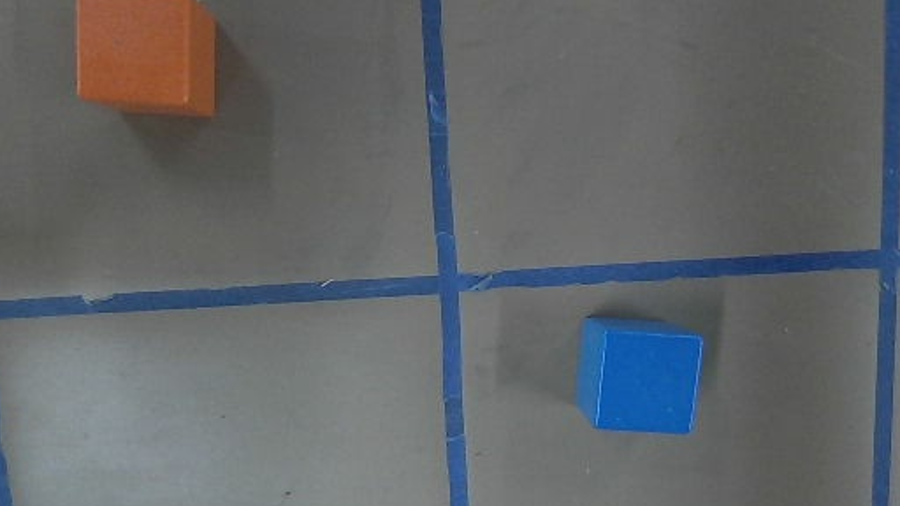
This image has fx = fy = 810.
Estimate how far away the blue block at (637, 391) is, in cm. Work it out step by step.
Actual size ≈ 5.4 cm
Edge pixels: (634, 432), (643, 321)
Size in the image = sqrt((643 - 634)^2 + (432 - 321)^2) = 111 px
Distance from the camera = focal length * actual size / size in the image = 810 * 5.4 / 111 = 39.4 cm
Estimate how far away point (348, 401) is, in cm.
43.6
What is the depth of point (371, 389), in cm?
43.5
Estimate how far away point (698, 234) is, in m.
0.429
